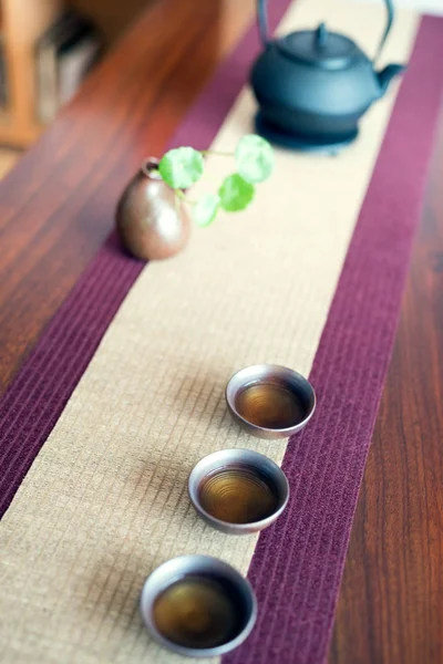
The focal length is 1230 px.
(1) Let me know the depth of the teapot lid. Use cm.
Solution: Approximately 117.9 centimeters.
(2) Could a parallel gripper set to 10 centimeters close around the copper vase?
Solution: yes
(3) the ceramic tea cup at (198, 605) broader than 3 centimeters
Solution: yes
